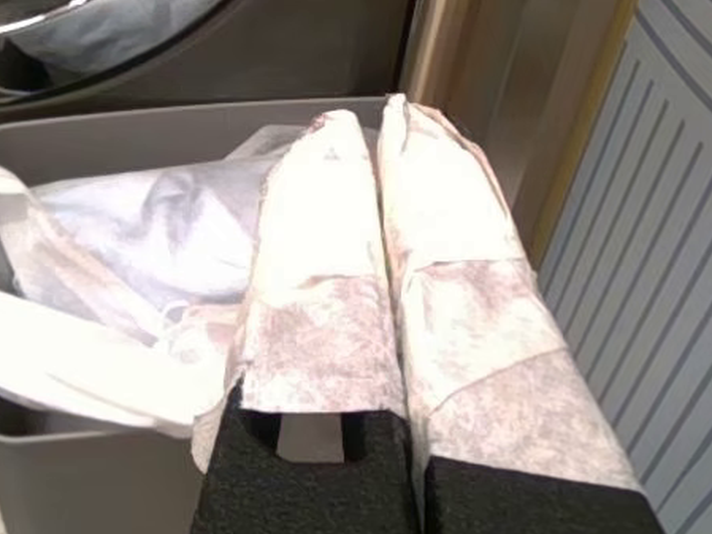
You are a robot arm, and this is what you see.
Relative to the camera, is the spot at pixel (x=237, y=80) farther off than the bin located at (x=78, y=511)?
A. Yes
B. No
A.
